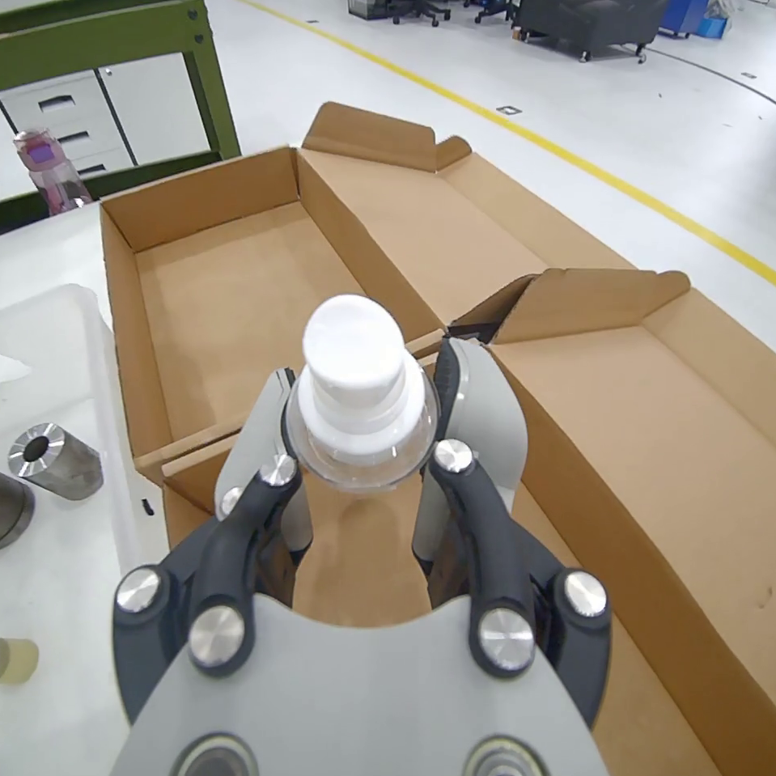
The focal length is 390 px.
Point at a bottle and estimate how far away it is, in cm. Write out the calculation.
Location: (41, 154)
Edges: (31, 180), (68, 160)
Size in the image = sqrt((68 - 31)**2 + (180 - 160)**2) = 42 px
True size ~ 7.3 cm
Depth = focal length * true size / size in the image = 390 * 7.3 / 42 = 67.8 cm
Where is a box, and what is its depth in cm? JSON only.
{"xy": [739, 521], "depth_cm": 21.1}
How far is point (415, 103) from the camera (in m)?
2.15
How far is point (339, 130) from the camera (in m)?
0.44
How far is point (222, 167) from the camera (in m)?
0.42
